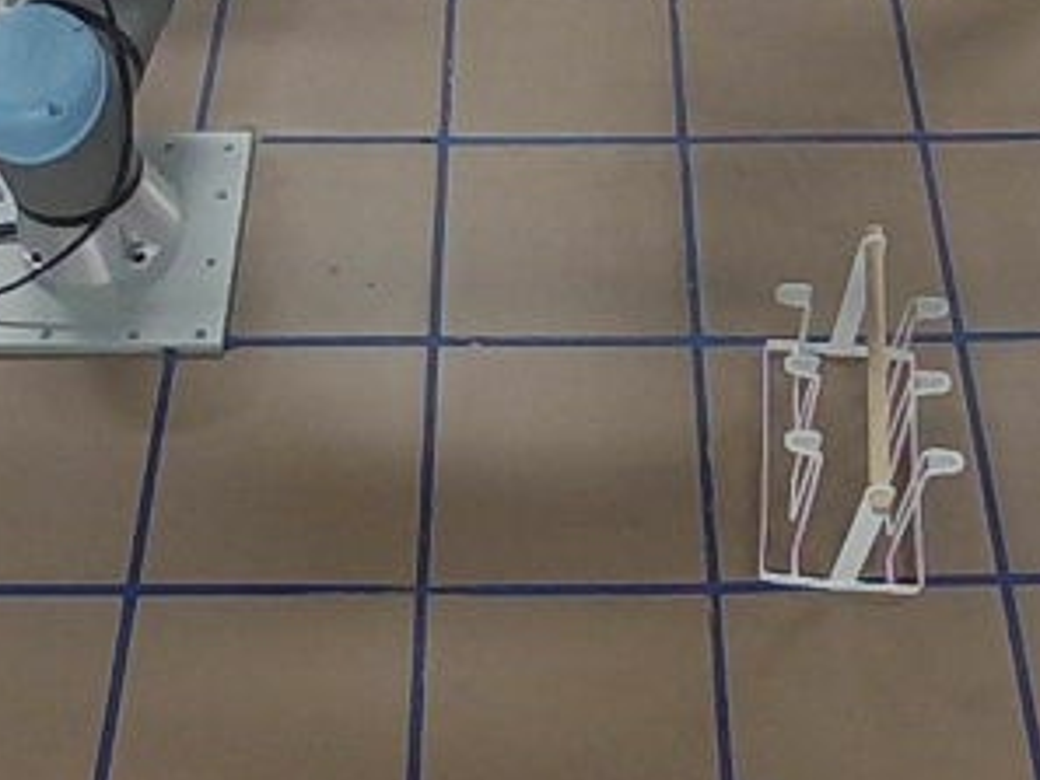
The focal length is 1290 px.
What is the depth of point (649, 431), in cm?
113.5
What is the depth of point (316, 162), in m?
1.287
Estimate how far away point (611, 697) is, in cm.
101.9
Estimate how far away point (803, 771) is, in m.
0.988
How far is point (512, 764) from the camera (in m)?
0.994
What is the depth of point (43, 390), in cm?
115.6
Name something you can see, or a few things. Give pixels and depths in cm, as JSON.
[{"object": "white wire cup rack", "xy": [835, 480], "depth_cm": 110.3}]
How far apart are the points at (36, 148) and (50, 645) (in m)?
0.400
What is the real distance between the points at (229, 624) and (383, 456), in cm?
19.1
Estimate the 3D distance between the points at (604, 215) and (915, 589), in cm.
46.0
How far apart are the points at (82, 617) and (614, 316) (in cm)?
52.8
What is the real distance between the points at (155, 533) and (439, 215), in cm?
40.5
